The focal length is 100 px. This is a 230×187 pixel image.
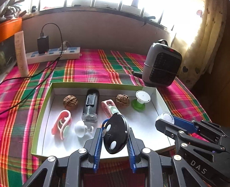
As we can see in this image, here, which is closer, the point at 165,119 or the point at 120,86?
the point at 165,119

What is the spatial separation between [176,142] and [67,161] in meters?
0.115

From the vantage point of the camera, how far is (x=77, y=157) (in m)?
0.064

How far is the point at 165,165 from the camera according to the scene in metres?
0.058

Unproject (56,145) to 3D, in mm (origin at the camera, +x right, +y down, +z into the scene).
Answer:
(-93, 79, 128)

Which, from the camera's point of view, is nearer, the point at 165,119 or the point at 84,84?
the point at 165,119

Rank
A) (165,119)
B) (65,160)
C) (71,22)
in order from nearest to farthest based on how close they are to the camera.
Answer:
(65,160)
(165,119)
(71,22)

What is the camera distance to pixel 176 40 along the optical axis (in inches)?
21.79

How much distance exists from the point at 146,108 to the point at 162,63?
138mm

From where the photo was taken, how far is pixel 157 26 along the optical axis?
52.2 cm

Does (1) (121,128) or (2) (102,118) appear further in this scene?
(2) (102,118)

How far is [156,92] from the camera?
23.8 cm

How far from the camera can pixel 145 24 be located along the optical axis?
0.492 m

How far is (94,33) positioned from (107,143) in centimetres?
51.4

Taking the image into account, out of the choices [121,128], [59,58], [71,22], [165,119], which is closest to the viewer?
[121,128]

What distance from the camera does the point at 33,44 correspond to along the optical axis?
0.363m

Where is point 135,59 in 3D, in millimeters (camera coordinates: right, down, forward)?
(95, -164, 469)

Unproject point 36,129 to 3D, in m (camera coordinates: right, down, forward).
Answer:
(-0.111, 0.048, 0.109)

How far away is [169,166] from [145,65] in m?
0.273

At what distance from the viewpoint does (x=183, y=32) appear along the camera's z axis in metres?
0.516

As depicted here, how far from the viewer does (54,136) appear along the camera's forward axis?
0.454 ft

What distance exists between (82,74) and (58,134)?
7.07 inches

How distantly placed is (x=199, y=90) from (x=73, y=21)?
1151 millimetres
